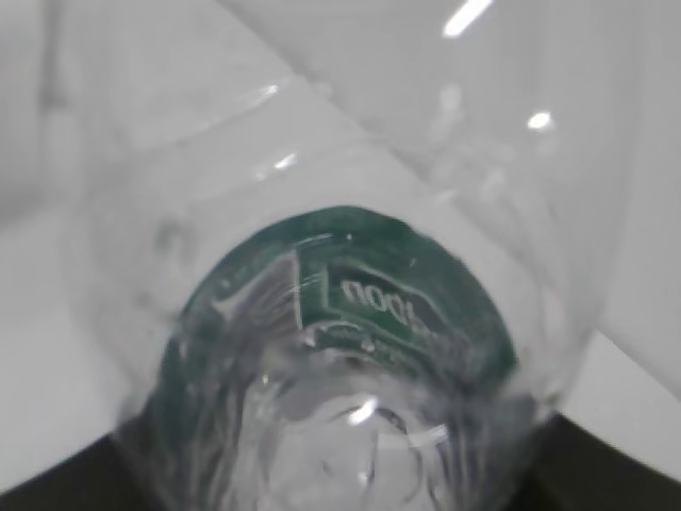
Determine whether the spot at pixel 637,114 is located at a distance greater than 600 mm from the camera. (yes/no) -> No
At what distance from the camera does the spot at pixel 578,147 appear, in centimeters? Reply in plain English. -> Along the camera's viewing axis, the spot at pixel 578,147 is 45.3 cm out.
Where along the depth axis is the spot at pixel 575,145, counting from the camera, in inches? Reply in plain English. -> From the lens, the spot at pixel 575,145 is about 17.8 in away.
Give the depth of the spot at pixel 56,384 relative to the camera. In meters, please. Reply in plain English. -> The spot at pixel 56,384 sits 0.293 m from the camera.
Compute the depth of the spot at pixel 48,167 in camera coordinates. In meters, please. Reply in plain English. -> From the viewpoint of this photo, the spot at pixel 48,167 is 0.364 m away.
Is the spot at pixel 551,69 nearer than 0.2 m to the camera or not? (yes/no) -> No
